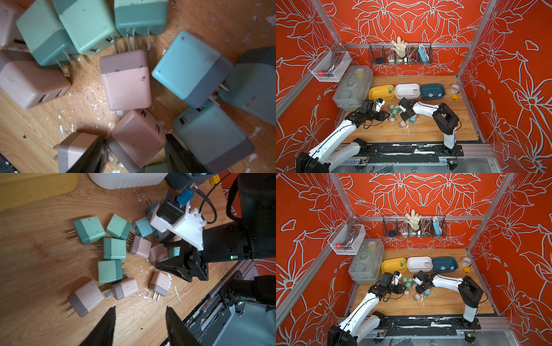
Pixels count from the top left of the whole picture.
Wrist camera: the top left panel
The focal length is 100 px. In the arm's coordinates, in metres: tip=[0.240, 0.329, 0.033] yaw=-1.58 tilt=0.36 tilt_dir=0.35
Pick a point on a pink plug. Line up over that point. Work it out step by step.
Pink plug: pixel (137, 139)
Going straight down, the gripper lands at: (135, 139)
Gap right in the image ≈ 0.003 m
Gap up in the image ≈ 0.008 m
Image right, in the arm's axes = (cos(yaw), sin(yaw)) = (cos(-1.58), sin(-1.58)) = (-0.009, -1.000)
Image up, in the arm's axes = (-sin(yaw), cos(yaw)) = (1.000, -0.009)
Move = gap right × image right + gap up × image up = 0.003 × (-0.009, -1.000) + 0.008 × (1.000, -0.009) = (0.008, -0.003) m
Target = tip + move = (0.240, 0.329) + (0.008, -0.003) = (0.248, 0.326) m
Distance to move = √(0.008² + (-0.003)²) = 0.009 m
Lined up before the move (within 0.02 m)? 0.009 < 0.02, so yes
